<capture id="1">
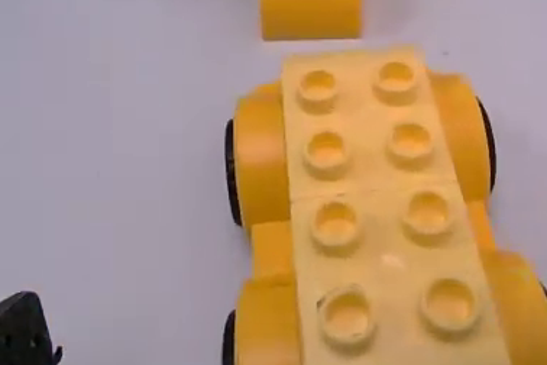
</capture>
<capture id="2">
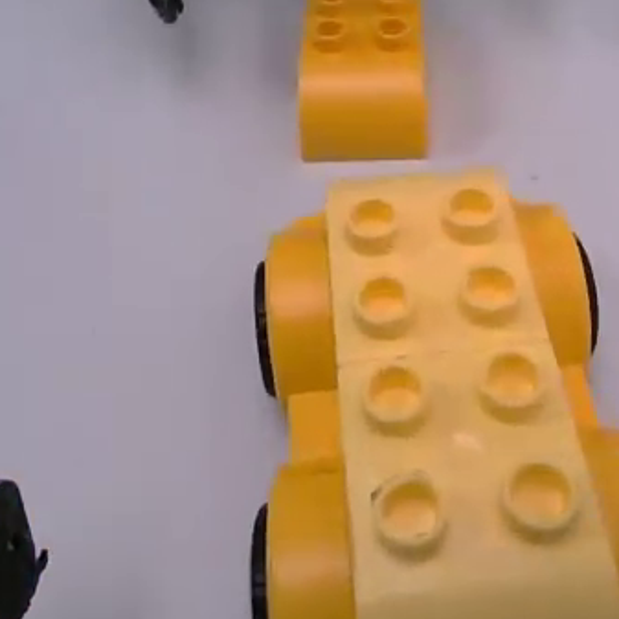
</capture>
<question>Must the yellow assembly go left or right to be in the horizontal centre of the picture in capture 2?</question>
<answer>left</answer>
